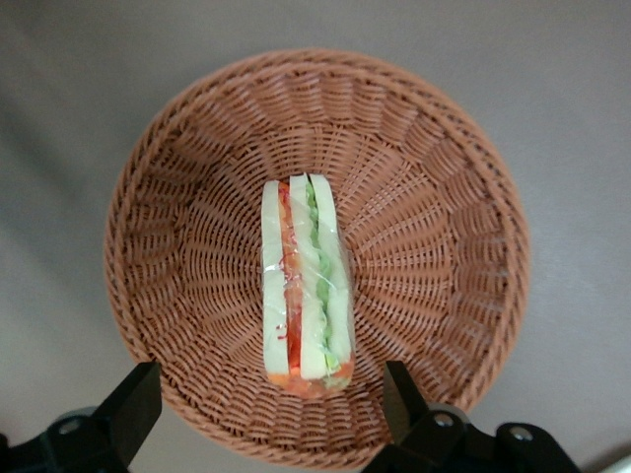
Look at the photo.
Prompt: Checking: how far is the surface at (489, 372) from my camera right now? Use metres.
Response: Roughly 0.255 m from the viewpoint.

Prompt: Identify whichever of the surface at (139, 152) and the surface at (70, 430) lies farther from the camera.
Response: The farther one is the surface at (139, 152).

Prompt: Report the depth value at the surface at (178, 289). Use metres.
Response: Somewhere near 0.315 m.

